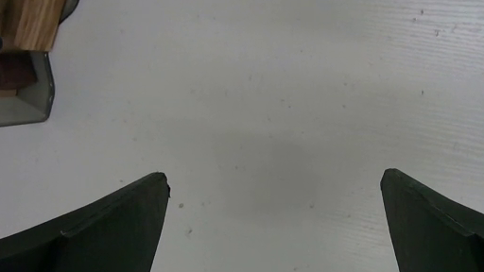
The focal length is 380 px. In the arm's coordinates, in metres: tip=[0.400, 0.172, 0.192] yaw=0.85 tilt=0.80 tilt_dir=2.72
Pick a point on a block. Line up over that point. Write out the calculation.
Block: pixel (34, 8)
Spot straight below the gripper: (339, 131)
Gap right in the picture ≈ -0.266 m
Gap up in the picture ≈ 0.109 m
Picture right, in the arm's axes = (cos(yaw), sin(yaw)) = (cos(0.85), sin(0.85)) = (0.660, 0.751)
Picture up, in the arm's axes = (-sin(yaw), cos(yaw)) = (-0.751, 0.660)
Move = gap right × picture right + gap up × picture up = -0.266 × (0.660, 0.751) + 0.109 × (-0.751, 0.660) = (-0.257, -0.128) m
Target = tip + move = (0.400, 0.172) + (-0.257, -0.128) = (0.143, 0.044) m
Length of the move = √((-0.257)² + (-0.128)²) = 0.287 m
Lined up before moving (within 0.02 m)? 0.287 ≥ 0.02, so no
